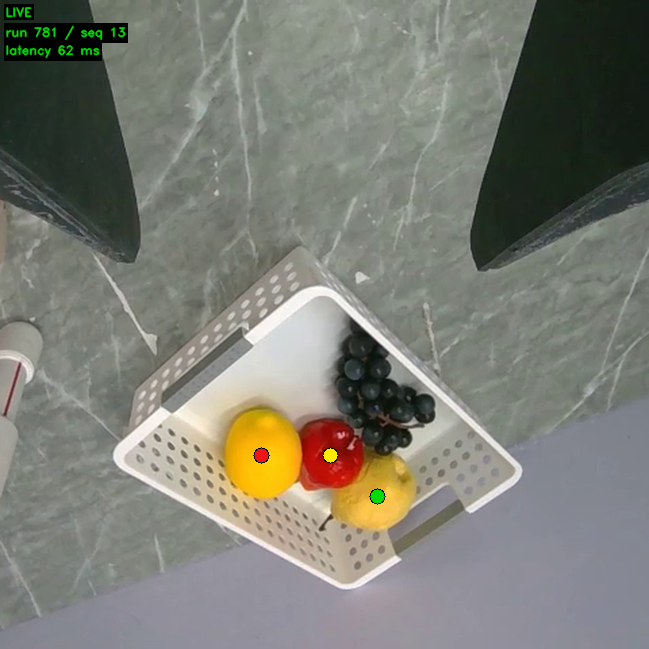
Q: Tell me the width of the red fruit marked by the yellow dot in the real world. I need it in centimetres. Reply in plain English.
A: Looks like 5.5 centimeters.
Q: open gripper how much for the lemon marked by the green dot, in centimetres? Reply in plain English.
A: Somewhere near 7.9 centimeters.
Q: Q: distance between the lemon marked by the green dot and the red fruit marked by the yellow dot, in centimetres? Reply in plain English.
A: Best guess: 6.5 centimeters.
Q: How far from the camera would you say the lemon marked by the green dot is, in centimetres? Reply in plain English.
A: About 53.0 centimeters.
